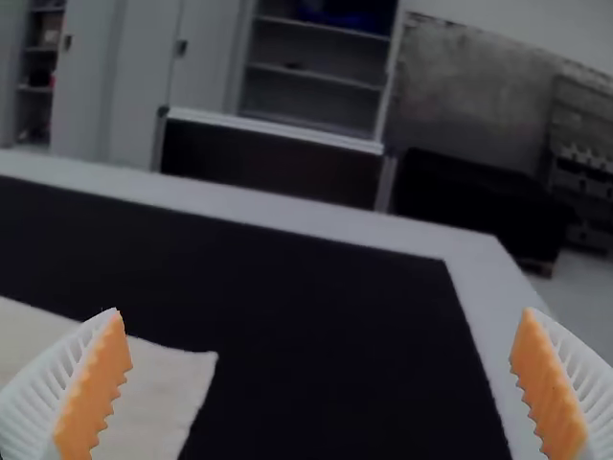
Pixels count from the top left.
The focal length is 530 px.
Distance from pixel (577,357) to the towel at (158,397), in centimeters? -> 40.2 cm
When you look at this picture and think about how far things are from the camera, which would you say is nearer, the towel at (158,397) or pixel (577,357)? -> pixel (577,357)
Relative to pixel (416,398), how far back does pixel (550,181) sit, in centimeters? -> 313.1 cm
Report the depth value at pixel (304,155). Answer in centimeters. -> 166.1 cm
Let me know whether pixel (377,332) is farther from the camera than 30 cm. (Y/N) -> Y
